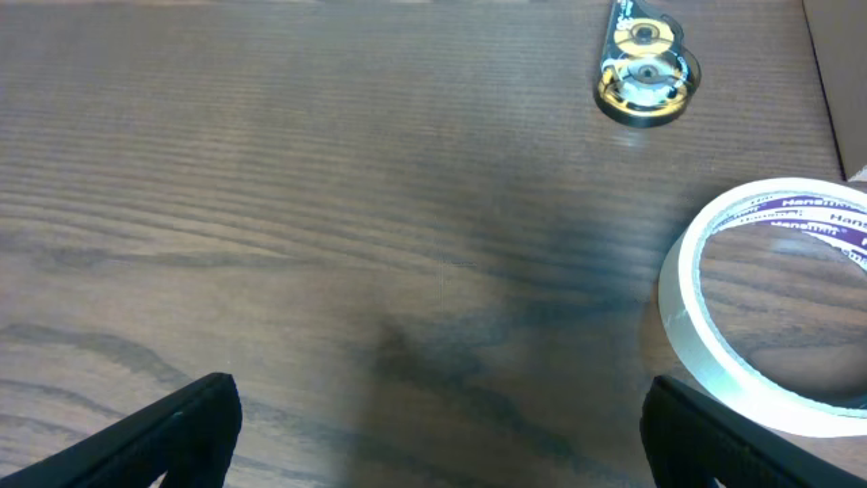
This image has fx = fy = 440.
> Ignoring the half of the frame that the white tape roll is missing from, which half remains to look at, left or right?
right
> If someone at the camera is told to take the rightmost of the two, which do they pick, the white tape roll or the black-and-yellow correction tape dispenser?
the white tape roll
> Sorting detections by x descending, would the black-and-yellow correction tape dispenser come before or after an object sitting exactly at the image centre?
before
